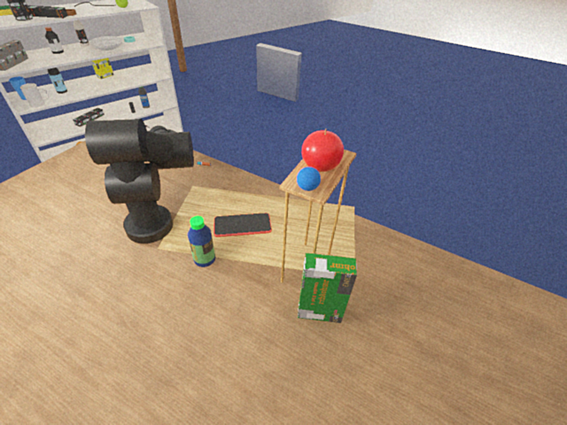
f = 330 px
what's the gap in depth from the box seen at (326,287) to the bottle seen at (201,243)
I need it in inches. 4.6in
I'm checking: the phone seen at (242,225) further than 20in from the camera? yes
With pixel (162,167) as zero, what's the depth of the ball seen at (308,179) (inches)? -12.1in
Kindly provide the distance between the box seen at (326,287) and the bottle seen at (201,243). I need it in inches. 11.7in
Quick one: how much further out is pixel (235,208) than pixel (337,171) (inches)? 13.9in
